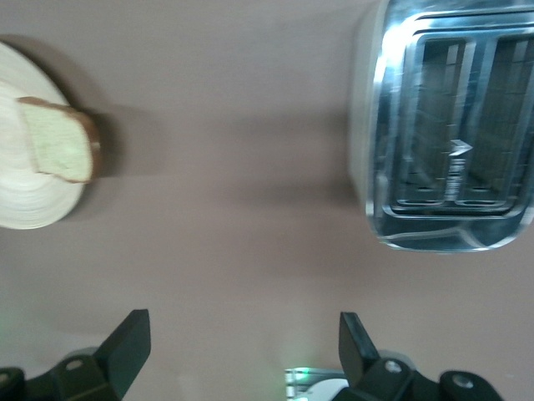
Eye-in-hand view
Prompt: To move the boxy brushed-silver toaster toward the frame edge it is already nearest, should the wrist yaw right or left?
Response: Left

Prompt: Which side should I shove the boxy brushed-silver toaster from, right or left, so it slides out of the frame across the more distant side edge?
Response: Right

